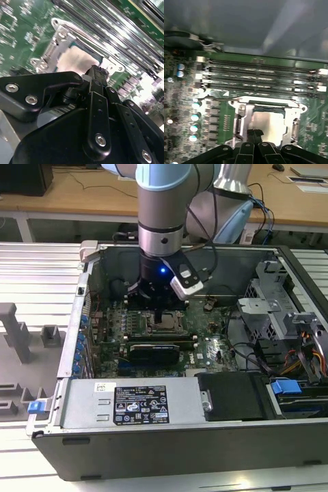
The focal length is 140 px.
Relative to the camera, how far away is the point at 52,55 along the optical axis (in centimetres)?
16.1

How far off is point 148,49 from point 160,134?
0.10 meters

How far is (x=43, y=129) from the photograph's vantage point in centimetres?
6.3

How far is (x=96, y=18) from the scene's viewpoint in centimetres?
14.2

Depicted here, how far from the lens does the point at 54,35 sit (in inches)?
5.95

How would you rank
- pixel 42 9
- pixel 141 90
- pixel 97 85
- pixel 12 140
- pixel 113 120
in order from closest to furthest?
pixel 12 140 → pixel 113 120 → pixel 97 85 → pixel 42 9 → pixel 141 90

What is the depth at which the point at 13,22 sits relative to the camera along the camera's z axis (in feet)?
0.49

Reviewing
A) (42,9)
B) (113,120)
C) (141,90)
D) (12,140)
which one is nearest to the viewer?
(12,140)

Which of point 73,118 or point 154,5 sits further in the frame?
point 154,5

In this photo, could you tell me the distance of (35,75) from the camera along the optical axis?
89 mm

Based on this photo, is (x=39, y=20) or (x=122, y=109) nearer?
(x=122, y=109)

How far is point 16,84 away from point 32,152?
38mm

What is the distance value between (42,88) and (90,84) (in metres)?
0.04

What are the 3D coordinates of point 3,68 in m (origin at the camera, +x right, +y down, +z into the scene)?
(-0.101, -0.018, 0.179)

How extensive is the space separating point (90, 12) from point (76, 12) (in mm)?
15

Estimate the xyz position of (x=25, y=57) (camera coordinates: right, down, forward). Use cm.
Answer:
(-7.0, -3.0, 17.0)

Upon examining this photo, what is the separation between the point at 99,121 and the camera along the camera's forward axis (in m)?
0.07

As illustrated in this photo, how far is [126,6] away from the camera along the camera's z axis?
11.7 centimetres

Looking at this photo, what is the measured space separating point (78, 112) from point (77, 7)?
0.362ft

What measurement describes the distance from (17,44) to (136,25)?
137mm

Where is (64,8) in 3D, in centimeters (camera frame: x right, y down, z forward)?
(-1.9, -7.6, 14.0)

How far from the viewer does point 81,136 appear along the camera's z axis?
0.223 feet
